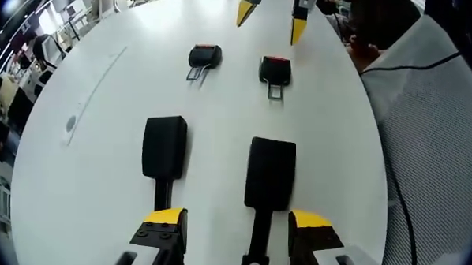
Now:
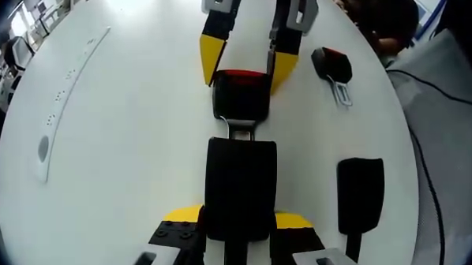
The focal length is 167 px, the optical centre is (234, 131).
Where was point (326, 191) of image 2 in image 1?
[235, 164]
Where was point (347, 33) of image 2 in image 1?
[319, 43]
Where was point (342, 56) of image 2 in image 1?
[282, 61]
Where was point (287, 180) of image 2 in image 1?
[203, 149]
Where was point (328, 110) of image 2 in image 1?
[257, 105]
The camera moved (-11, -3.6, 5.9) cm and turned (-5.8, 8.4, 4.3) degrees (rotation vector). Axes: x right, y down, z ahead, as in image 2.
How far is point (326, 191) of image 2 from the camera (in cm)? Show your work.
Same point in image 1: (235, 164)
Lens distortion: too large to triangulate
Depth by eye ≈ 13.1 cm
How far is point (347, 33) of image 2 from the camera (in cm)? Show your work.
Same point in image 1: (319, 43)
Lens distortion: too large to triangulate
Depth by eye ≈ 25.1 cm
